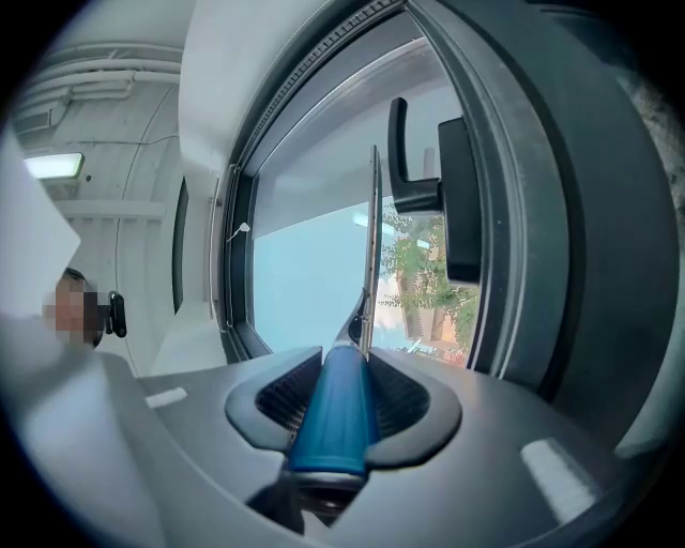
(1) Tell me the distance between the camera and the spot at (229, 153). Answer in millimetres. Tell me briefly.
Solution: Close to 479 mm.
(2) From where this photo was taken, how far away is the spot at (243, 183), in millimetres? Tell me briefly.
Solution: I'd estimate 548 mm.
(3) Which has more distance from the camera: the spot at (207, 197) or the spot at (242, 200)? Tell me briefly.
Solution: Farther: the spot at (207, 197)
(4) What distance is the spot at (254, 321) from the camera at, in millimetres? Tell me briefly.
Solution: Around 588 mm.
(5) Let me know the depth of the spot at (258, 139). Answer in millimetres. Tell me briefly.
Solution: Roughly 370 mm from the viewpoint.
